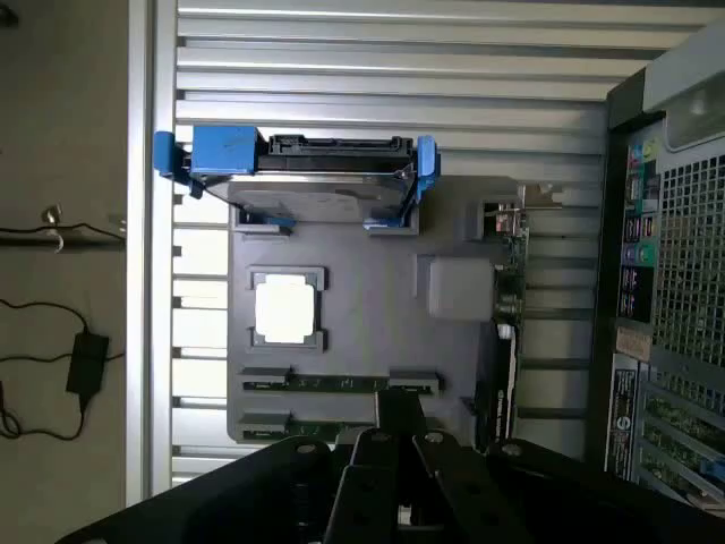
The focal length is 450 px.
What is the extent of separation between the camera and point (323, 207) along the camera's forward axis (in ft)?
0.860

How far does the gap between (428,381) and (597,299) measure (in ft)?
0.450

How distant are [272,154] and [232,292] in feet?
0.574

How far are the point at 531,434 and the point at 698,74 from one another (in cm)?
26.2

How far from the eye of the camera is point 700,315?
0.797 feet

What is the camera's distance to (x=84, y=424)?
1.248 meters

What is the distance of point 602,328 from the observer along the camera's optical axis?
32.4 centimetres

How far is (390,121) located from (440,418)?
229 millimetres

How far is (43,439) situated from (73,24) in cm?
116.7

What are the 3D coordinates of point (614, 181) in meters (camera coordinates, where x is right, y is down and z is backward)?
(0.181, -0.068, -0.317)

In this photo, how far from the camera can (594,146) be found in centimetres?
33.7

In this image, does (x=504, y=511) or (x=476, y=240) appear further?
(x=476, y=240)

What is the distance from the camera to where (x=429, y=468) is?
0.095 meters

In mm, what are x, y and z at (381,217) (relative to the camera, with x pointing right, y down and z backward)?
(13, -40, -295)

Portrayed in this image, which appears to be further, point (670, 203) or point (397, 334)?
point (397, 334)

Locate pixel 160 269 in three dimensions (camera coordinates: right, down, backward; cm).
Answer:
(-15.8, -0.6, -34.8)

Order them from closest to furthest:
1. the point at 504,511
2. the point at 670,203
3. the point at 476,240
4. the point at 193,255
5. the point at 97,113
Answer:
the point at 504,511
the point at 670,203
the point at 476,240
the point at 193,255
the point at 97,113

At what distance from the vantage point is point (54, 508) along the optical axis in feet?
4.160

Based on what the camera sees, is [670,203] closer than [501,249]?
Yes

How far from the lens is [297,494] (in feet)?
0.315

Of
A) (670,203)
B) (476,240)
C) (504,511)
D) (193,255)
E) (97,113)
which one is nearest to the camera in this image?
(504,511)

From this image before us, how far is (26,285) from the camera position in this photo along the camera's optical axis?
4.034 ft

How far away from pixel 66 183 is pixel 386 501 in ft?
4.779
